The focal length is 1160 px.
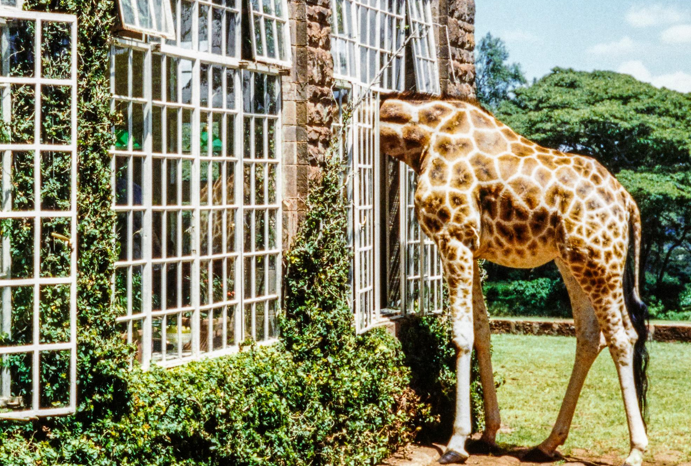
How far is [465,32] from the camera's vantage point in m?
14.3

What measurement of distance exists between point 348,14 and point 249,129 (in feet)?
8.15

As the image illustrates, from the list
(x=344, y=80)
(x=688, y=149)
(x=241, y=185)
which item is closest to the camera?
(x=241, y=185)

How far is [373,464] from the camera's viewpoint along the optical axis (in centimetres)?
1028

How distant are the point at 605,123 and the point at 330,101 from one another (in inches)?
846

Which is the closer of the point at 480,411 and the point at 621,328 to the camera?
the point at 621,328

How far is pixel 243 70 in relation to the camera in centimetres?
949

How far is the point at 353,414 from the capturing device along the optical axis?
33.1ft

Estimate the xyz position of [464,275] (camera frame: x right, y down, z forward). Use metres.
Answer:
(1.04, 0.38, 10.57)

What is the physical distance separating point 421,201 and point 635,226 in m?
1.95

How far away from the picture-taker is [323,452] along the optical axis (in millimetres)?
9534

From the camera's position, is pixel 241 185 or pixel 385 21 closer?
pixel 241 185

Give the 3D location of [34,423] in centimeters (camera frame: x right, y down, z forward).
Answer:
(-179, 110, 659)

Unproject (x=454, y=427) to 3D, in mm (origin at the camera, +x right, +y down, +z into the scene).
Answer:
(1009, 1836, 11235)

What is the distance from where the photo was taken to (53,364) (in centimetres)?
664

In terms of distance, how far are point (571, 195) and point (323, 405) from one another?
2.86m

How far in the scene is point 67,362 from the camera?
21.8ft

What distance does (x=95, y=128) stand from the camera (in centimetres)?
710

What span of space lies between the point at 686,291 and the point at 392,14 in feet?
68.1

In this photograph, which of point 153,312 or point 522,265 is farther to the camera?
point 522,265

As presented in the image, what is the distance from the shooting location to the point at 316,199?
10.3 metres

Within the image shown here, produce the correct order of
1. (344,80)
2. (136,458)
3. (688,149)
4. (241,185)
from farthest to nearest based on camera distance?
(688,149) > (344,80) > (241,185) > (136,458)

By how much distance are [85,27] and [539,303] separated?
996 inches
